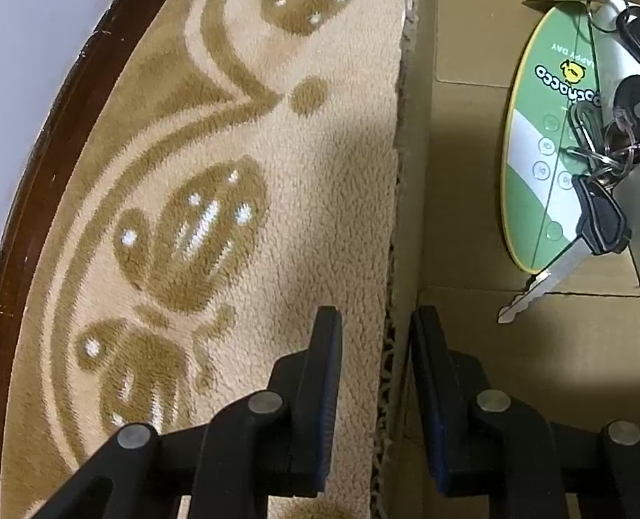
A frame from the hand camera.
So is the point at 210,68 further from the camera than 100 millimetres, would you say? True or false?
True
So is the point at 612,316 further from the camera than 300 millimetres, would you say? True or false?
False
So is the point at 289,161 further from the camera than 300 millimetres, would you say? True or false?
False
